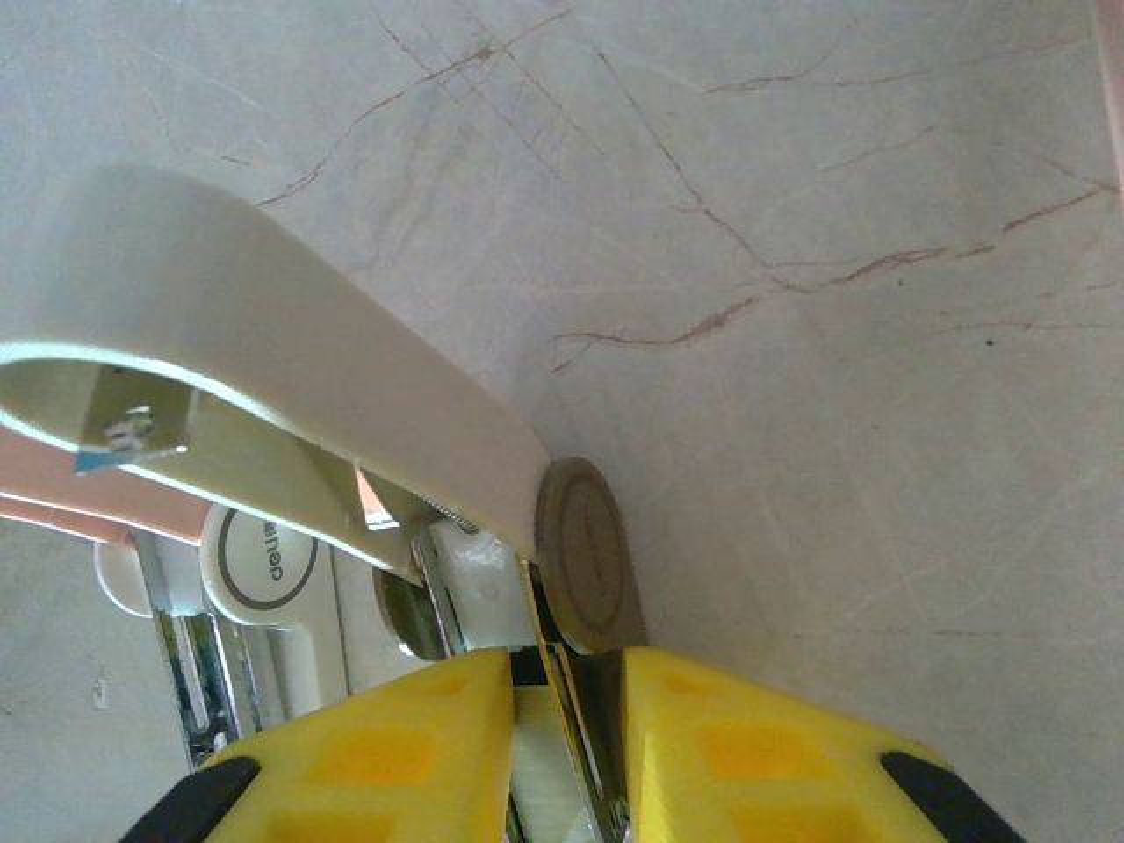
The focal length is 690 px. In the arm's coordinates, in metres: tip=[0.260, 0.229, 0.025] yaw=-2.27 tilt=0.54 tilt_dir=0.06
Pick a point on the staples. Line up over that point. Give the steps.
Staples: at (573, 749)
Going straight down, the gripper lands at: (564, 683)
Offset right in the picture ~ 0.001 m
Offset up in the picture ~ -0.008 m
Picture right, in the arm's axes = (cos(yaw), sin(yaw)) = (cos(-2.27), sin(-2.27)) = (-0.644, -0.765)
Picture up, in the arm's axes = (-sin(yaw), cos(yaw)) = (0.765, -0.644)
Move = offset right * picture right + offset up * picture up = 0.001 * (-0.644, -0.765) + (-0.008) * (0.765, -0.644) = (-0.007, 0.004) m
New position = tip + move = (0.260, 0.229) + (-0.007, 0.004) = (0.253, 0.233) m
Length of the move = sqrt((-0.007)**2 + 0.004**2) = 0.008 m
Lined up before moving (within 0.02 m)? 0.008 < 0.02, so yes
